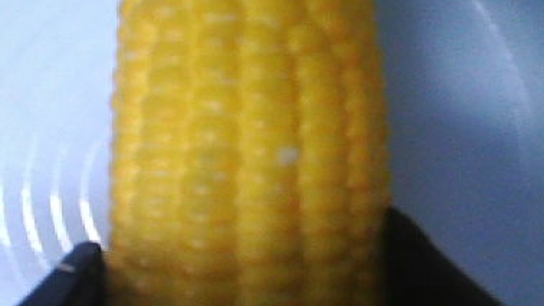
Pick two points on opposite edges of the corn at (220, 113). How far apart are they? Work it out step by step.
Physical size ≈ 4.2 cm
Edges: (114, 113), (384, 113)
Size in pixels = 384 − 114 = 270 px
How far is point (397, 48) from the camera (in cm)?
15.6
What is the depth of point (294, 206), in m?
0.10
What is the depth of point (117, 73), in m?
0.11
